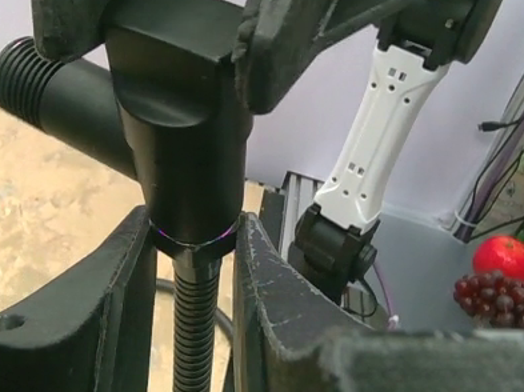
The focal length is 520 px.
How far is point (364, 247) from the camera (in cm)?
56.3
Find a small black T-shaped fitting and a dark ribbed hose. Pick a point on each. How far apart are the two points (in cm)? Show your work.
Small black T-shaped fitting: pixel (168, 35), depth ≈ 7.8 cm
Dark ribbed hose: pixel (195, 308), depth ≈ 14.3 cm
Gap in the image plane ≈ 6.3 cm
Depth gap = 14.3 − 7.8 = 6.5 cm
Total distance = √(gap in the image plane² + depth gap²) = √(6.3² + 6.5²) = 9.1 cm
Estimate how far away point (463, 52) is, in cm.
43.9
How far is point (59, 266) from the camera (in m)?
0.606
